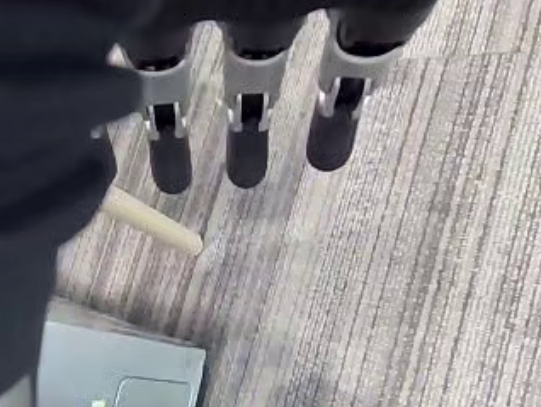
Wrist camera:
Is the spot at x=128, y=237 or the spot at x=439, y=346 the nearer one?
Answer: the spot at x=439, y=346
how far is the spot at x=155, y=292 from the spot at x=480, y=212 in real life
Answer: 31.6 centimetres
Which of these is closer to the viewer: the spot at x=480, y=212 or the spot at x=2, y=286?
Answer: the spot at x=2, y=286
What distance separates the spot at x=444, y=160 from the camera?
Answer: 49.6 centimetres
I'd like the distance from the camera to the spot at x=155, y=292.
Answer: 57.4 centimetres
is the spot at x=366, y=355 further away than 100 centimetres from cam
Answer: no
